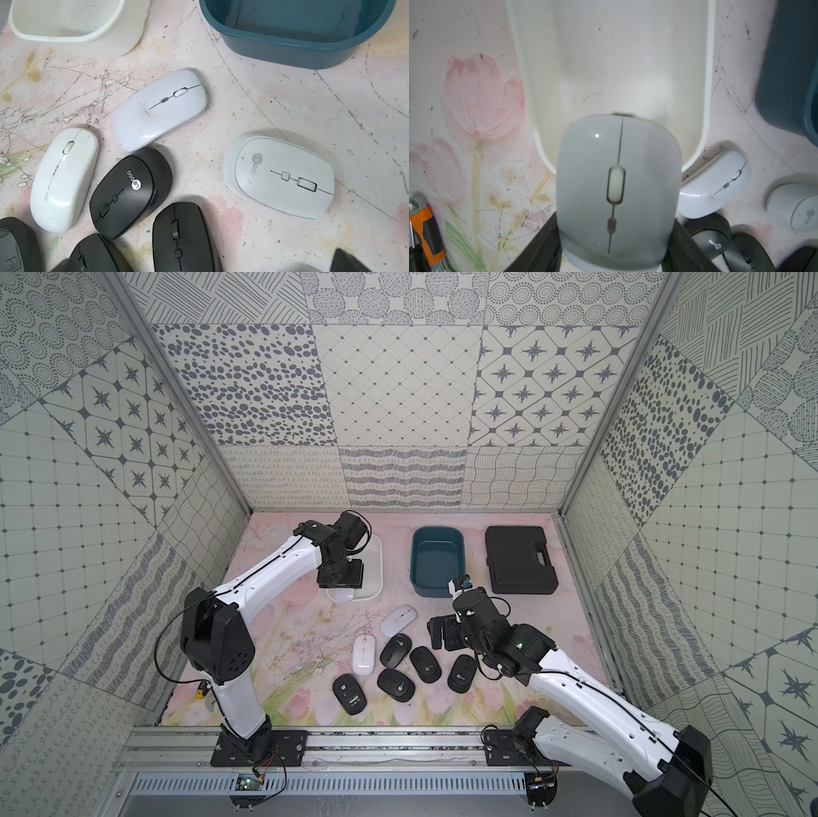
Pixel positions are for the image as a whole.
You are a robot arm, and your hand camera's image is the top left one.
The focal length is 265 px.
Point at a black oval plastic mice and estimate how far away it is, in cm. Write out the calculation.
Position in the image: (188, 263)
Edges: (154, 271), (218, 257)
Apparent span = sqrt((218 - 154)^2 + (271 - 257)^2) = 66 px
Actual span ≈ 6.0 cm
Depth = focal length * actual span / apparent span = 265 * 6.0 / 66 = 24.1 cm
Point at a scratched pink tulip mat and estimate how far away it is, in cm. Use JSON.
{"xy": [402, 151], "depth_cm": 23.4}
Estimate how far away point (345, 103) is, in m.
0.256
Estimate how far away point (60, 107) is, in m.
0.347
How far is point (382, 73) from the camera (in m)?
0.253
